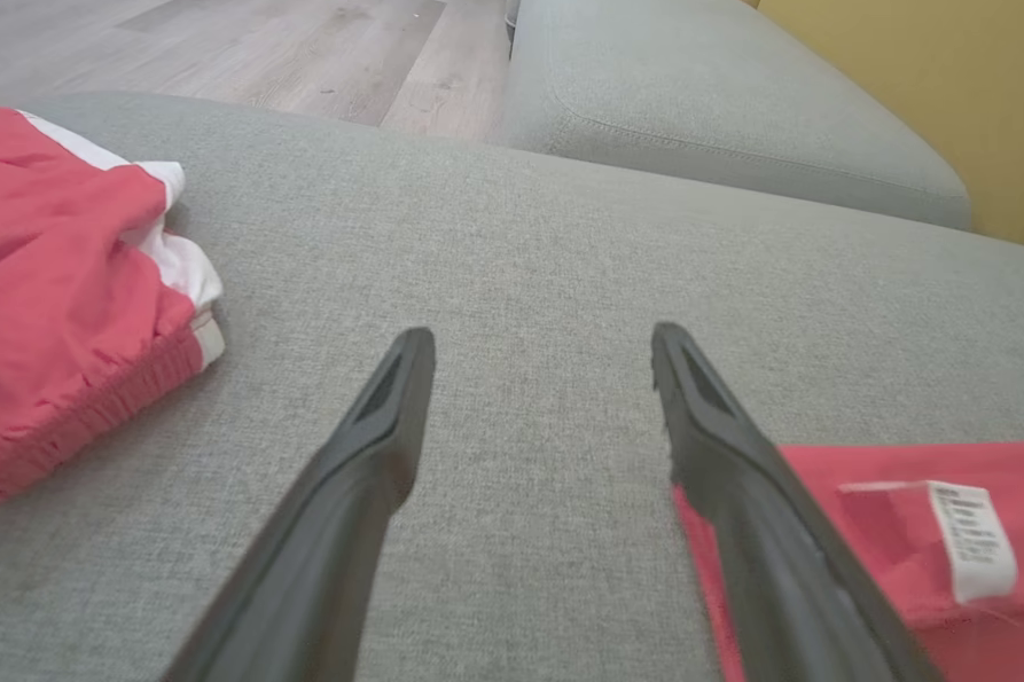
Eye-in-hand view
At full length, the label at [976, 540] measures close to 3.7cm.
The label at [976, 540] lies at roughly 17.9cm from the camera.
